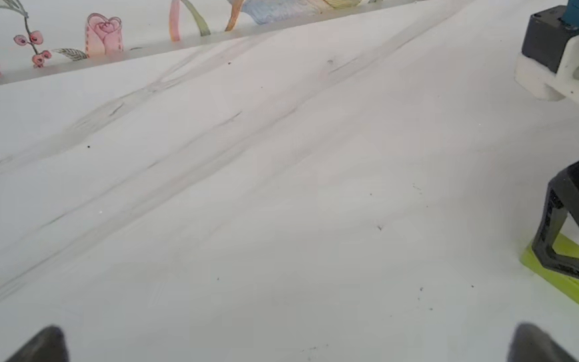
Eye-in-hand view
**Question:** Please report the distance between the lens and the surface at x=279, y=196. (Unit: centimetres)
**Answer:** 39.3 cm

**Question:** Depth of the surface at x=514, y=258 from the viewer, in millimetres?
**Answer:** 343 mm

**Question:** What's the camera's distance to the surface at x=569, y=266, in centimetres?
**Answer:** 28.6 cm

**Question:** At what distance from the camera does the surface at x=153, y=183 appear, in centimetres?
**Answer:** 41.2 cm

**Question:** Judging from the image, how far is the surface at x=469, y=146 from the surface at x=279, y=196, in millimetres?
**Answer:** 176 mm

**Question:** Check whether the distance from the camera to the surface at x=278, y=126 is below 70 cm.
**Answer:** yes

